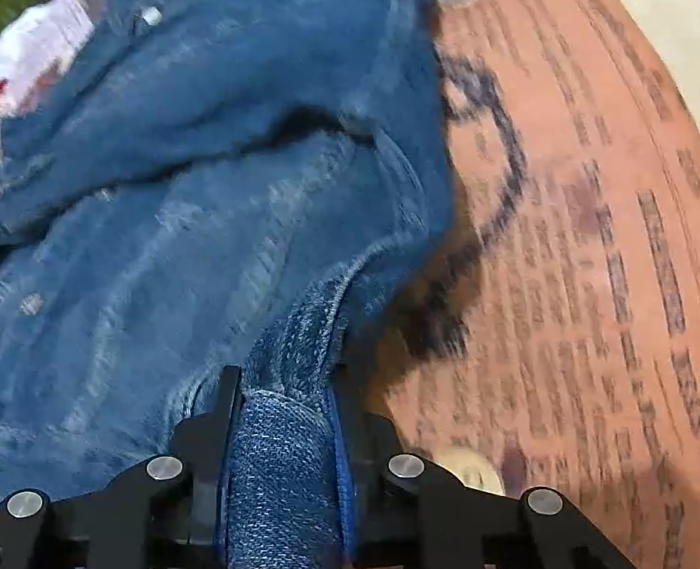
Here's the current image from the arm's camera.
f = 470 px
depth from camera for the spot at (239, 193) 22.9 centimetres
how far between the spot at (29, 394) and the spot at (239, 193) 14.9 centimetres
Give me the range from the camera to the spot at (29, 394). 17.9 centimetres
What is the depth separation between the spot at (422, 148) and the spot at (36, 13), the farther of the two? 55.2 centimetres
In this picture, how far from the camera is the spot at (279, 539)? 7.6 centimetres
